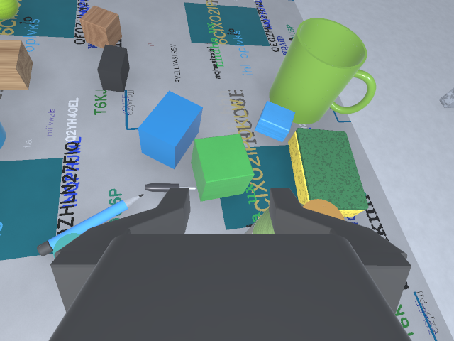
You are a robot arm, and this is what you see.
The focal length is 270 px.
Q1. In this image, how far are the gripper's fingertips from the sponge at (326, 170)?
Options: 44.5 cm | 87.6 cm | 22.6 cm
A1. 22.6 cm

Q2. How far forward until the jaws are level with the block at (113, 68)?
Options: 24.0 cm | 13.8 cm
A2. 24.0 cm

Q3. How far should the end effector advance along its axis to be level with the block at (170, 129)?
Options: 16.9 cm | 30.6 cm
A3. 16.9 cm

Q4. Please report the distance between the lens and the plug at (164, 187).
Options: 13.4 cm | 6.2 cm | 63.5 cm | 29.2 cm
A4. 29.2 cm

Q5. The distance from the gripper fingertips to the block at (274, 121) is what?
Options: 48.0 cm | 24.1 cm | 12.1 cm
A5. 24.1 cm

